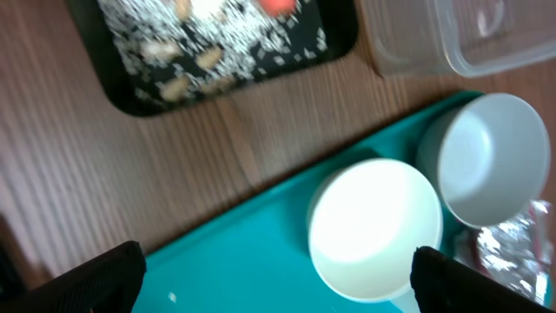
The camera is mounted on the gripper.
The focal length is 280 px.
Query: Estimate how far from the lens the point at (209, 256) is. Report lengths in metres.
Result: ~0.249 metres
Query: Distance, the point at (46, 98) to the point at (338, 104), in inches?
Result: ~9.3 inches
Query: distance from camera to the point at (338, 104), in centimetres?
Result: ~26.2 centimetres
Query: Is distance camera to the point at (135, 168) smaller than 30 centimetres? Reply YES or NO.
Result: YES
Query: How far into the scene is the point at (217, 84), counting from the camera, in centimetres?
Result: ~23.1 centimetres
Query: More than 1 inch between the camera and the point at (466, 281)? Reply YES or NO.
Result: YES
